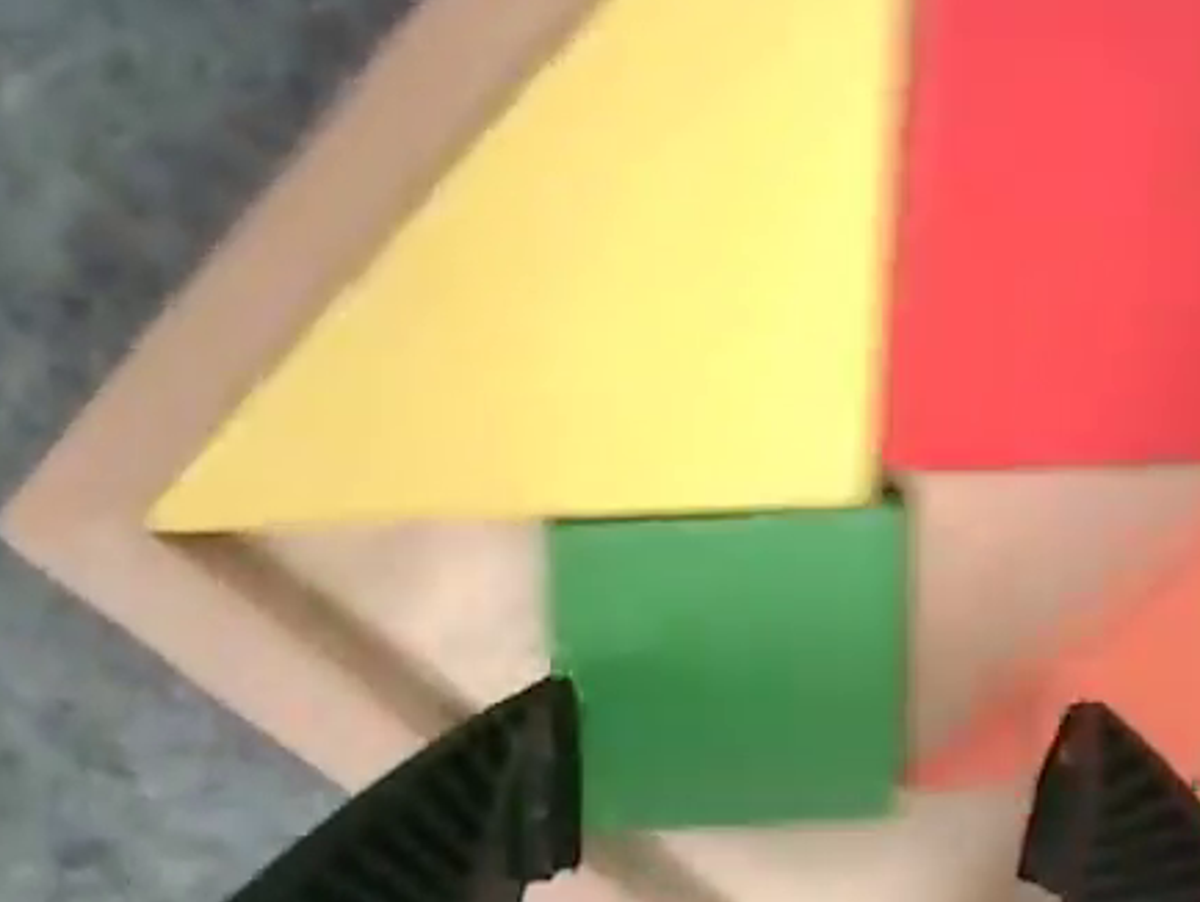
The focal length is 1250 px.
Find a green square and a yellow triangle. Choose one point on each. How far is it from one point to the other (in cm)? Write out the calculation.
Green square: pixel (731, 665), depth ≈ 13.2 cm
Yellow triangle: pixel (609, 278), depth ≈ 11.7 cm
Gap in the image plane ≈ 4.0 cm
Depth gap = 13.2 − 11.7 = 1.5 cm
Distance = √(gap in the image plane² + depth gap²) = √(4.0² + 1.5²) = 4.3 cm
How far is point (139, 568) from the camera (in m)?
0.12
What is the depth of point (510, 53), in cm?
11.0
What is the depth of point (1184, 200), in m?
0.12
